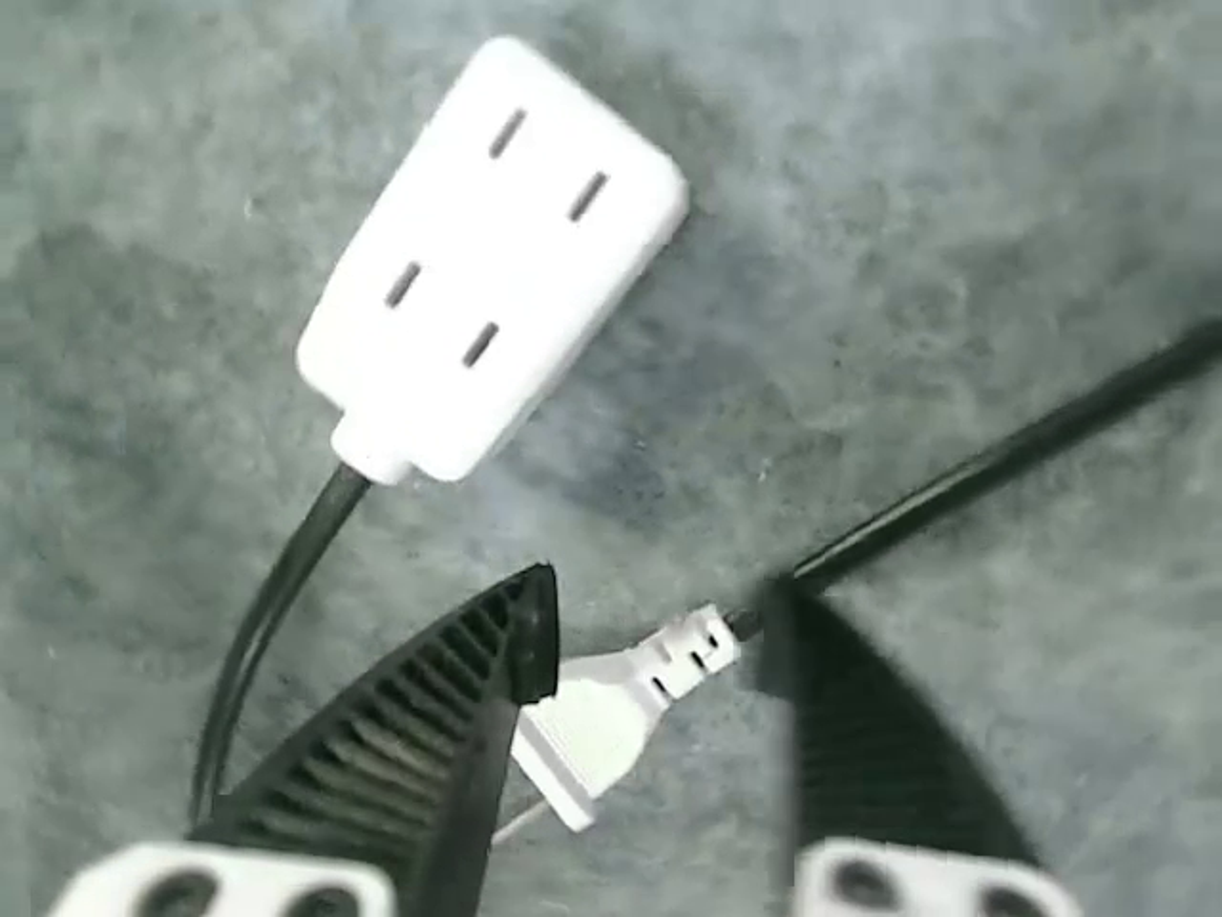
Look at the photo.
How big is the outlet socket along its longest side, in centimeters? A rough figure will do. Answer in a sentence. The estimate for the length of the outlet socket is 6 cm.
What does the outlet socket measure across, in centimeters? A rough figure will do. Answer in a sentence. To grasp the outlet socket, the gripper must open about 3 cm.
Which is closer to where the photo was taken from, the outlet socket or the plug? Answer in a sentence. For the outlet socket versus the plug, closer to the camera is the outlet socket.
